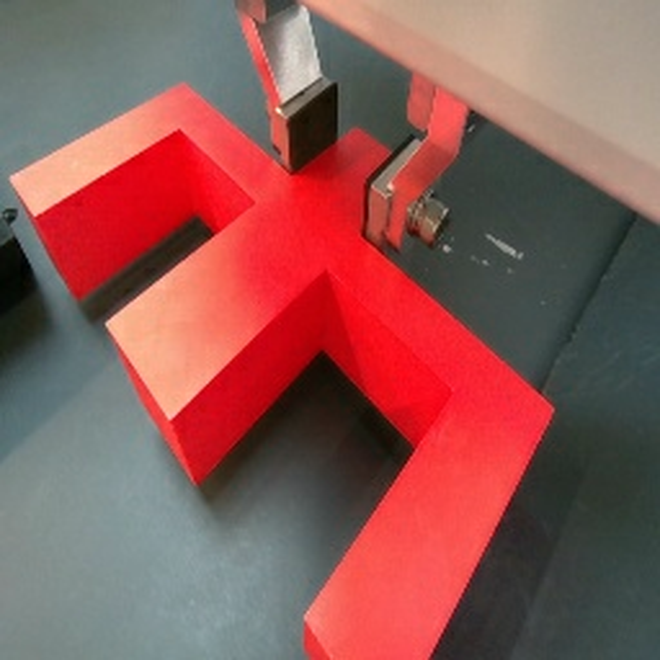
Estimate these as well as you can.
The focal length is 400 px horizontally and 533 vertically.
[request] Determine whether the surface at (524, 620) is positioned farther from the camera than the surface at (452, 241).
[reply] No
[request] does the surface at (408, 354) exceed 0.2 m in distance from the camera
[reply] No
[request] What's the z-distance of the surface at (163, 563) from the camera? Roughly is fine.
[reply] Looks like 0.12 m.
